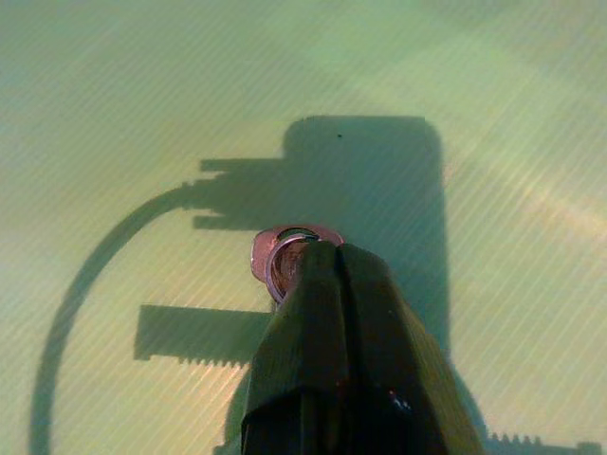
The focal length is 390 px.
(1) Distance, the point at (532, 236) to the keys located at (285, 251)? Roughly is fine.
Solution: 8 centimeters
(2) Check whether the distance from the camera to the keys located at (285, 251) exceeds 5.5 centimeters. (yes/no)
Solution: Yes
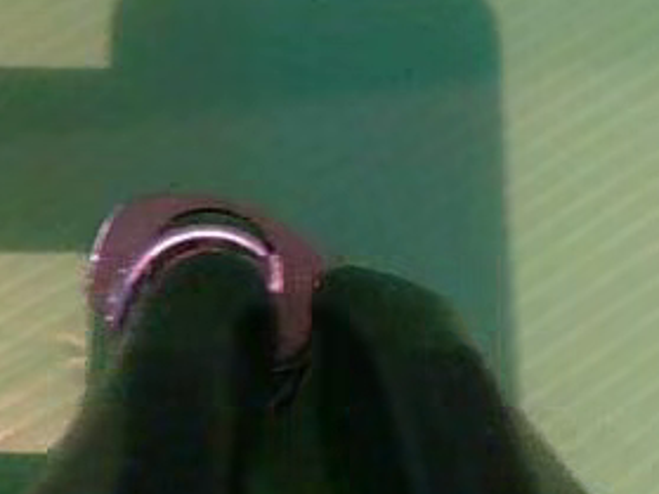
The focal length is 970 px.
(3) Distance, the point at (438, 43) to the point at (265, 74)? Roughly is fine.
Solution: 2 centimeters
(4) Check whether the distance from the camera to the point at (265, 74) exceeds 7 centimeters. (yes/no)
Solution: Yes
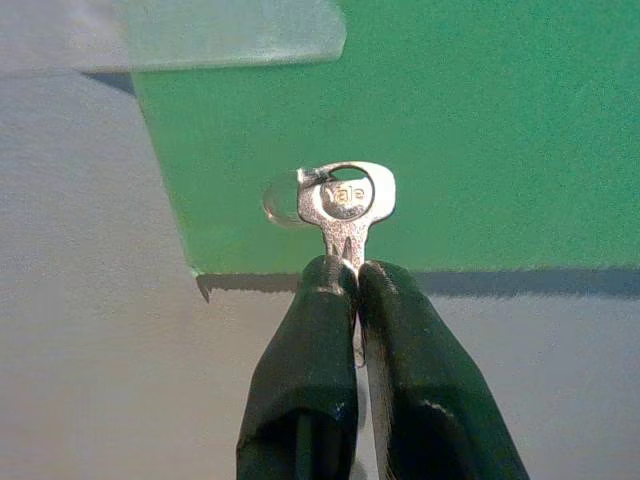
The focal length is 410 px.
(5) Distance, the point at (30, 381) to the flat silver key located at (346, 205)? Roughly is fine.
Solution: 26 centimeters
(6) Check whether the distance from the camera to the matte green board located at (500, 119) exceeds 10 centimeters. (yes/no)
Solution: Yes
